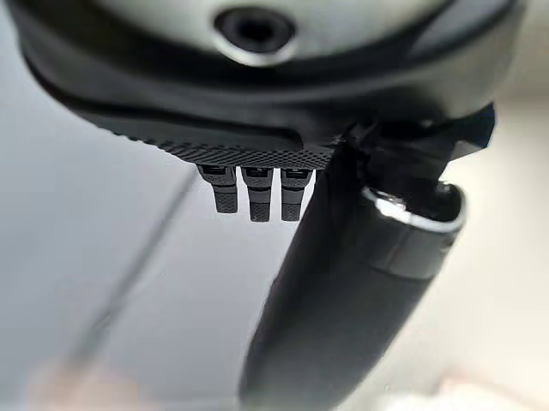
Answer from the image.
Say how far the point at <117, 123> is from the point at <45, 56>. (Unit: cm) Use a full sentence.
The estimated distance from the point at <45, 56> to the point at <117, 123> is 1.7 cm.
Depth order question: does the point at <45, 56> come after the point at <147, 141> going away from the camera? Write 1 for yes and 0 for no.
0
Which is nearer to the camera, would you say: the point at <229, 93> or the point at <315, 348>? Use a full sentence.
Between the point at <229, 93> and the point at <315, 348>, the one more in the foreground is the point at <229, 93>.
At what distance from the camera does the point at <27, 17> appear? (Unit: cm) Use a full sentence.
The z-distance from the camera to the point at <27, 17> is 4.5 cm.
Where along the depth axis is the point at <362, 260>, counting from the camera? (Unit: cm) Use a full sentence.
Seen from the camera, the point at <362, 260> lies at a depth of 6.4 cm.
